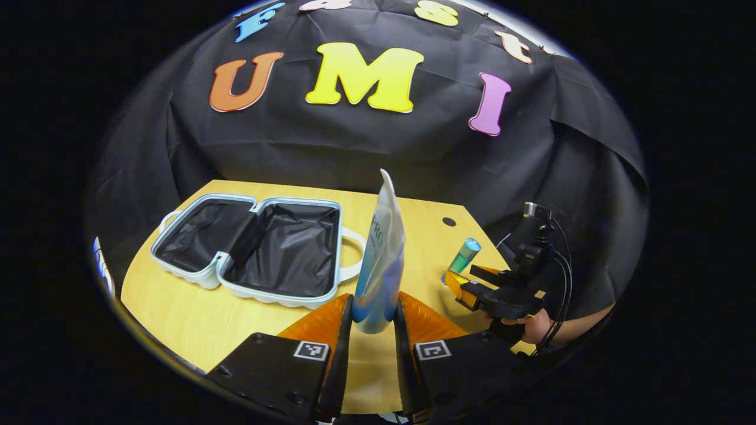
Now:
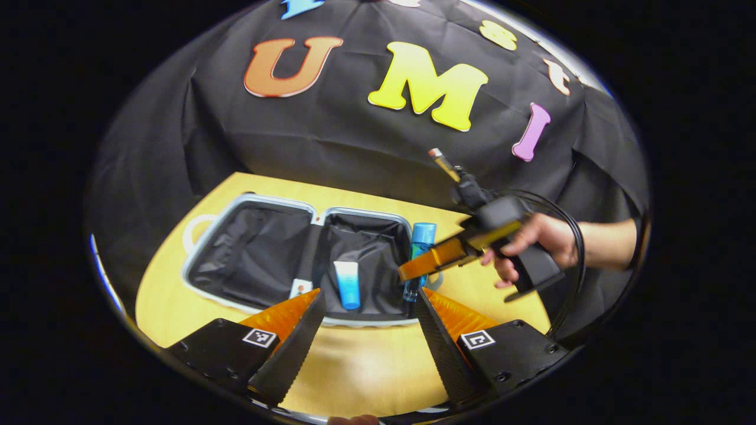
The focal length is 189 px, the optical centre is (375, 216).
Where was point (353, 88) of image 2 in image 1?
[294, 93]
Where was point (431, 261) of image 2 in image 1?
moved
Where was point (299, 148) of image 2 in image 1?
[258, 152]
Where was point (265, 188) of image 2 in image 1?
[231, 189]
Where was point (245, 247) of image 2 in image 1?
[198, 232]
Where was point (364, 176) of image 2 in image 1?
[316, 171]
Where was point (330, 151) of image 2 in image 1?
[282, 152]
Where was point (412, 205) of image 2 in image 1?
[368, 195]
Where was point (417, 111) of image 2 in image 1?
[353, 101]
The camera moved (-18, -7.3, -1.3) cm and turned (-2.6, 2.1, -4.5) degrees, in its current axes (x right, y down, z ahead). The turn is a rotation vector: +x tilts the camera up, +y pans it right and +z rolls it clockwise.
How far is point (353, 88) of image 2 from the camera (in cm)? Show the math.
In image 1: (294, 93)
Lens distortion: too large to triangulate
Estimated depth ≈ 42.6 cm
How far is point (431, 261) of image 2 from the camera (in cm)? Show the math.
In image 1: it moved, so can't triangulate
Estimated depth ≈ 24.7 cm
